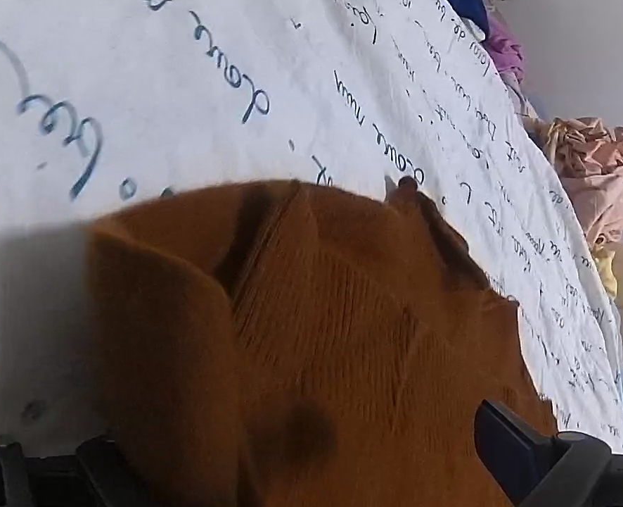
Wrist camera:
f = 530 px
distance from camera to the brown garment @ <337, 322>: 0.182 m
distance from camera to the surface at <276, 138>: 0.202 m
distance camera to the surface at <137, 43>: 0.149 m
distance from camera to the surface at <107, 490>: 0.075 m
